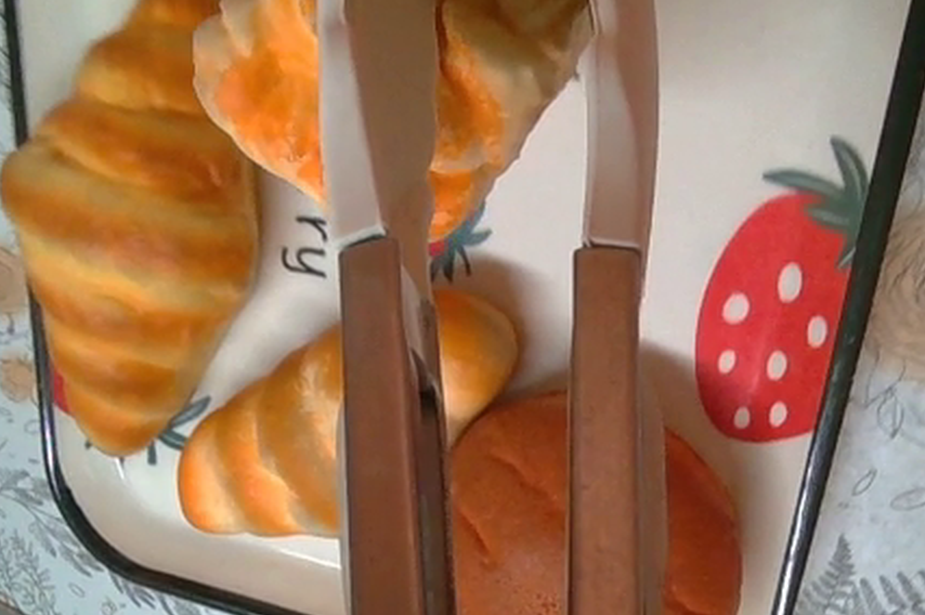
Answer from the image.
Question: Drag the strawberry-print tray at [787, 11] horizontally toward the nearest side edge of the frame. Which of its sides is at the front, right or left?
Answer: Right

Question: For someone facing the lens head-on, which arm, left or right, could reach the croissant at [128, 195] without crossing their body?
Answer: Right

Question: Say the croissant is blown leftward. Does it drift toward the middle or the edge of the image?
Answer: The edge

